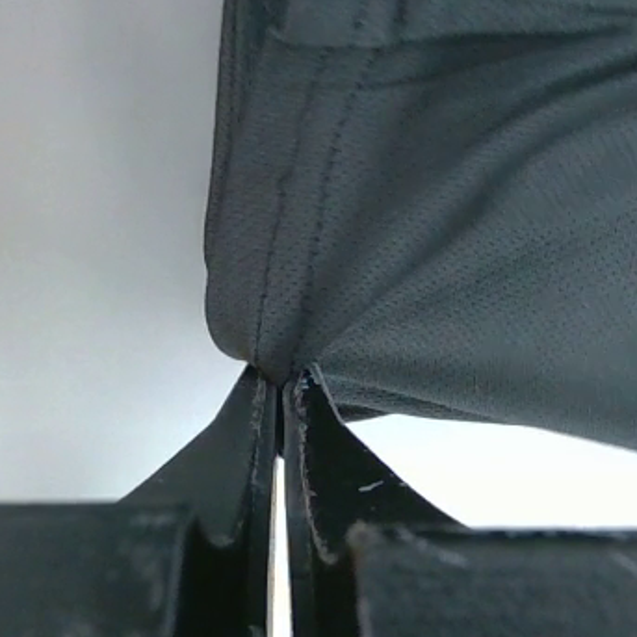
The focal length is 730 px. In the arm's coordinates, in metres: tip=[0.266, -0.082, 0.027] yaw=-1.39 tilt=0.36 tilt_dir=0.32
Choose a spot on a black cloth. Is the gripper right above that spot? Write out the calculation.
Black cloth: at (537, 147)
Where the gripper would land: (286, 335)
Offset right in the picture ≈ 0.043 m
Offset up in the picture ≈ 0.051 m
Picture right, in the arm's axes = (cos(yaw), sin(yaw)) = (cos(-1.39), sin(-1.39)) = (0.180, -0.984)
Picture up, in the arm's axes = (-sin(yaw), cos(yaw)) = (0.984, 0.180)
Move = offset right * picture right + offset up * picture up = 0.043 * (0.180, -0.984) + 0.051 * (0.984, 0.180) = (0.058, -0.033) m
Goal = tip + move = (0.266, -0.082) + (0.058, -0.033) = (0.324, -0.115) m
Distance to move = sqrt(0.058^2 + (-0.033)^2) = 0.067 m
Lined up (within 0.02 m)? 0.067 >= 0.02, so no
